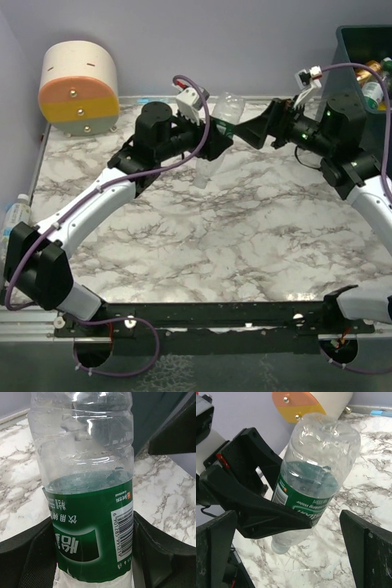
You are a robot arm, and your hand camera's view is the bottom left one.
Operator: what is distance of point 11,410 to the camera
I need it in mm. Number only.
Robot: 553
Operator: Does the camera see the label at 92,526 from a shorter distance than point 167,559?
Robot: No.
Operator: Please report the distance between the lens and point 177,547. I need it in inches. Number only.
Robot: 2.8
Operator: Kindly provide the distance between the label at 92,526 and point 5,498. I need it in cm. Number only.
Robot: 39.8
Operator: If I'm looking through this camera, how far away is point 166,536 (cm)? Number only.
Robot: 8.9
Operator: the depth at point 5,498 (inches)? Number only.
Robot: 16.8
